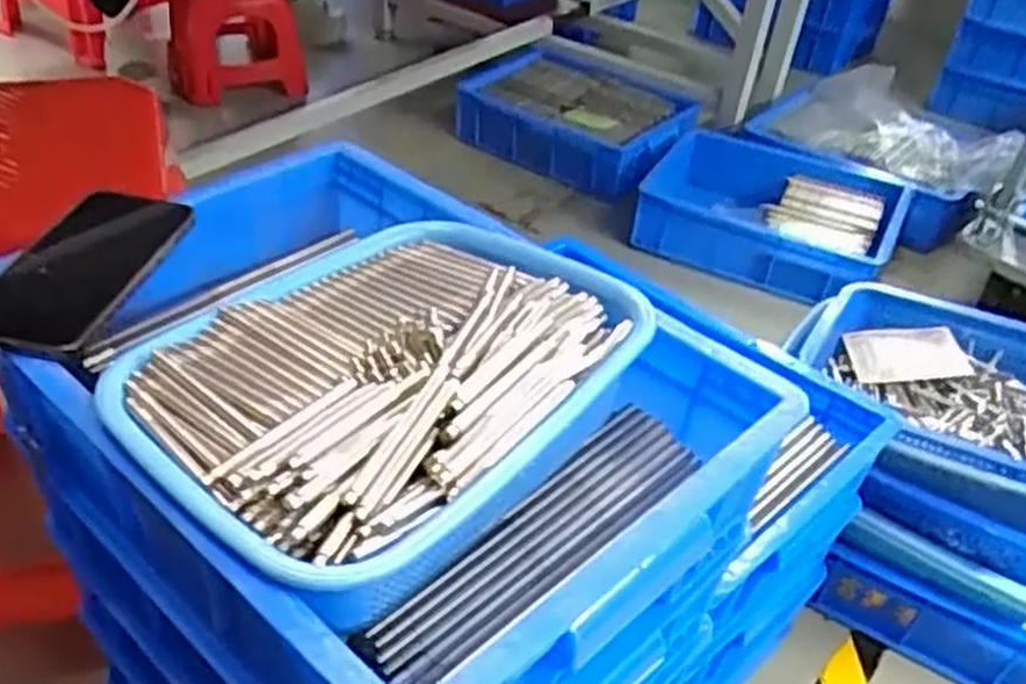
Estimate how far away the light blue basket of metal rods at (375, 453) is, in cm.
50.6
